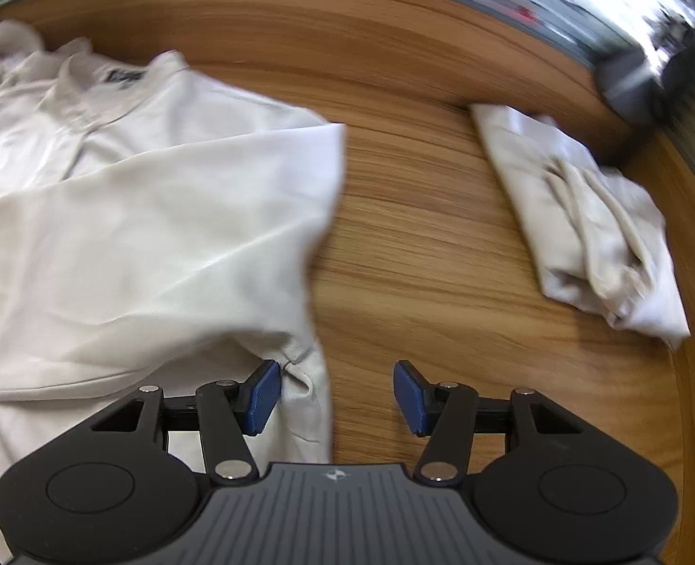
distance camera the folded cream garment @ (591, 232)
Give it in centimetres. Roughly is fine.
Around 23 cm.
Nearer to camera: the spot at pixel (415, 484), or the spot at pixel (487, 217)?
The spot at pixel (415, 484).
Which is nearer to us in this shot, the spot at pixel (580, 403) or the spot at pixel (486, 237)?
The spot at pixel (580, 403).
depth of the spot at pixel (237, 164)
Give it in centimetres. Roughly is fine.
Around 23 cm.
